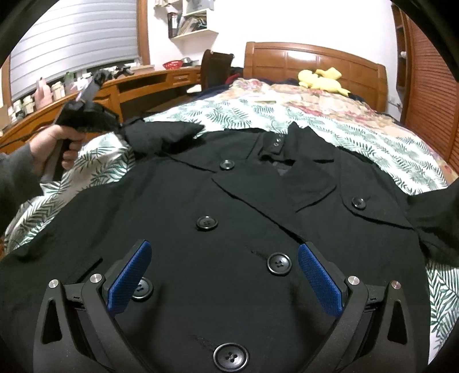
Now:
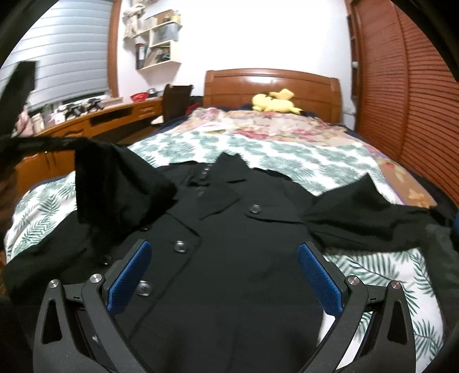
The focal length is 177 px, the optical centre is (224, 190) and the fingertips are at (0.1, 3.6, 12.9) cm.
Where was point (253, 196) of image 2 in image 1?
[349, 185]
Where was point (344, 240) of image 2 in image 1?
[440, 253]
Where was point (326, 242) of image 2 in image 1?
[431, 254]
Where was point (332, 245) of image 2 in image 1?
[434, 259]
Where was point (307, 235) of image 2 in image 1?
[417, 244]
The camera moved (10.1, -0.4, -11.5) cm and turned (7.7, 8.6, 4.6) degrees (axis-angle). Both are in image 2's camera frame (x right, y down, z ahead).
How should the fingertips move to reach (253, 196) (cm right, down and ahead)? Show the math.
In image 1: (349, 185)
Lens distortion: too large to triangulate
Depth ≈ 36.4 cm
Right of the camera = (x - centre x) · depth / focal length = (253 - 224) · 36.4 / 177 = 6.0 cm
Down from the camera = (y - centre y) · depth / focal length = (196 - 190) · 36.4 / 177 = 1.2 cm
From the fingertips = (right, down, depth) - fingertips = (6.0, 1.2, 36.4) - (0.1, 3.6, 12.9) = (5.9, -2.4, 23.5) cm
Between the fingers? no
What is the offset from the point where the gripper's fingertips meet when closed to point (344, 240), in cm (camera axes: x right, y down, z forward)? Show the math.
In image 1: (440, 253)
Lens distortion: too large to triangulate
Depth ≈ 22.8 cm
Right of the camera ≈ 19.1 cm
Down from the camera ≈ 8.1 cm
From the fingertips = (right, down, depth) - fingertips = (19.1, 8.1, 22.8) - (0.1, 3.6, 12.9) = (19.0, 4.5, 9.9) cm
Between the fingers? no
